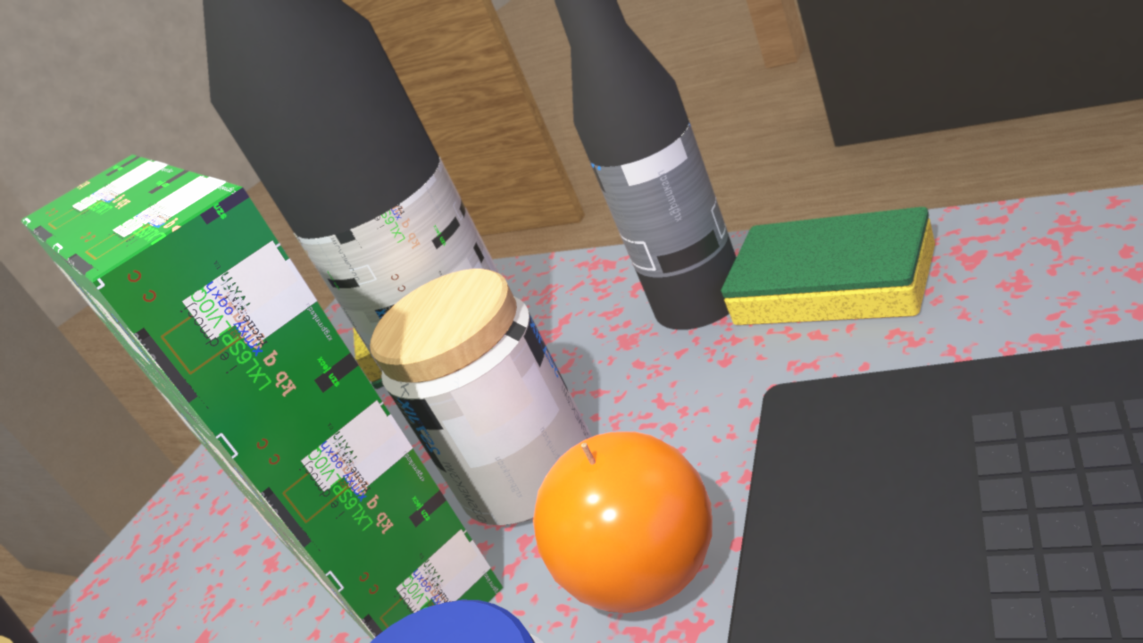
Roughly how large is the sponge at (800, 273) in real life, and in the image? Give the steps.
Real size ~ 11.2 cm
Edge pixels: (724, 282), (931, 259)
Size in the image = sqrt((931 - 724)**2 + (282 - 259)**2) = 208 px
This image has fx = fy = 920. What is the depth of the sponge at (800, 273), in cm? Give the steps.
Depth = focal length * real size / size in the image = 920 * 11.2 / 208 = 49.5 cm
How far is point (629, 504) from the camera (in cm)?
36.3
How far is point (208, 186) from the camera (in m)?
0.344
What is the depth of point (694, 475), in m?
0.385
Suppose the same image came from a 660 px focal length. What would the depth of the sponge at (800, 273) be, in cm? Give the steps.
Depth = focal length * real size / size in the image = 660 * 11.2 / 208 = 35.5 cm
